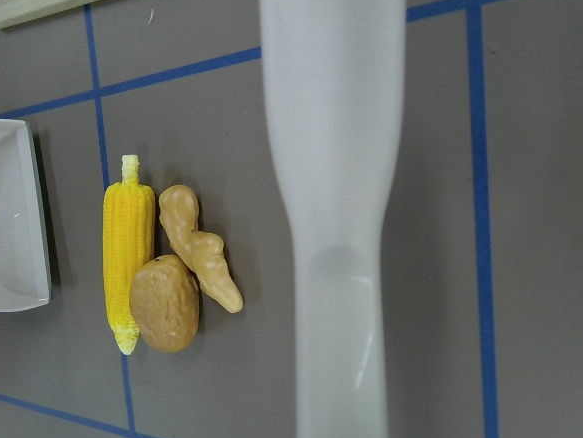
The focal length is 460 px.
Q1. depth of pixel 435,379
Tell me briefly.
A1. 35.8 cm.

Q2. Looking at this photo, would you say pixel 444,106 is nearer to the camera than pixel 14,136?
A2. yes

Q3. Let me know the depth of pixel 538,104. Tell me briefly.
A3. It's roughly 30.7 cm from the lens.

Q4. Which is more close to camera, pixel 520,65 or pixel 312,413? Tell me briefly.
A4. Closer: pixel 312,413

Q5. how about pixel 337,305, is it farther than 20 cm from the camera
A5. no

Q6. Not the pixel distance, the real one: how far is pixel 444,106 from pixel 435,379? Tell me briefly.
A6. They're about 20.8 cm apart.

